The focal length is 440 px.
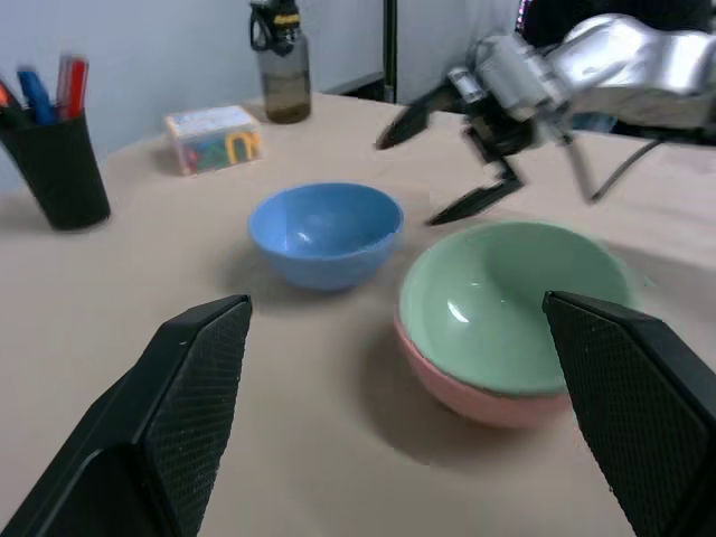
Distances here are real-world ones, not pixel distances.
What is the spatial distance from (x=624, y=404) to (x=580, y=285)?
0.229 meters

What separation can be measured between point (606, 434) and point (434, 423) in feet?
0.655

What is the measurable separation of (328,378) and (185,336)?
237 mm

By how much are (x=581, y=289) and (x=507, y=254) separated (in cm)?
5.4

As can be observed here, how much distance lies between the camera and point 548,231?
29.1 cm

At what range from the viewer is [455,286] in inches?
12.42

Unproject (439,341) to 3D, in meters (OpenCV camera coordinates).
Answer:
(0.052, 0.045, 0.286)

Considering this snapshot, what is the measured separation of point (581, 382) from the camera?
0.090 m

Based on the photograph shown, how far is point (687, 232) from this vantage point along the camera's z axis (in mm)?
427

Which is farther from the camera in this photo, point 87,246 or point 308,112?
point 308,112

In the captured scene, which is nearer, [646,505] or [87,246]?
[646,505]

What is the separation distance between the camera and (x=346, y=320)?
1.133 feet

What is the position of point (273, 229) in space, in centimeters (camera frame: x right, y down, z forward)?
(-7.6, -3.7, 39.6)

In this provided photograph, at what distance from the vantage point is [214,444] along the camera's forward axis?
0.256 ft

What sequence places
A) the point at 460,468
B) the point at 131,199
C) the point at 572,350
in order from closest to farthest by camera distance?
the point at 572,350 < the point at 460,468 < the point at 131,199

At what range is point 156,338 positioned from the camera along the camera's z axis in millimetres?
73

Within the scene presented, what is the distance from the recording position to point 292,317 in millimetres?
351

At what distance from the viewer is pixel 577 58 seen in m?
0.319

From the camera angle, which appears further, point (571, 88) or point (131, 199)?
point (131, 199)

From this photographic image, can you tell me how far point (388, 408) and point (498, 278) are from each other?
122mm

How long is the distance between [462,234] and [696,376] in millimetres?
253

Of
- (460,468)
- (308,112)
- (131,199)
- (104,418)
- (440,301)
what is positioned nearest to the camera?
(104,418)

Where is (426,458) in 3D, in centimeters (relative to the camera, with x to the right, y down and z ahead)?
(3.8, 10.6, 25.1)
